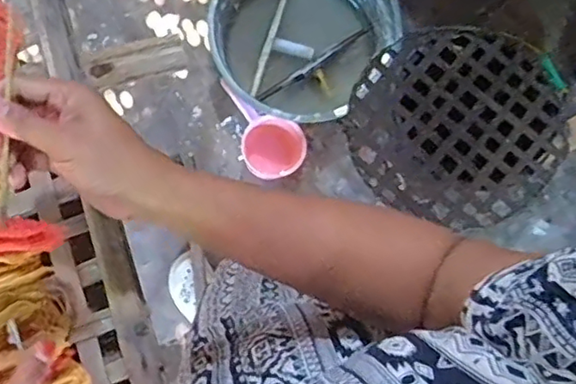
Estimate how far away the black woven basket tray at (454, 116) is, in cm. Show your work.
Edges: (341, 128), (569, 128)
Real span ≈ 43.9 cm
Apparent span = 569 − 341 = 228 px
Focal length ≈ 610 px
Depth = focal length × real span ÷ apparent span = 610 × 43.9 ÷ 228 = 117.5 cm
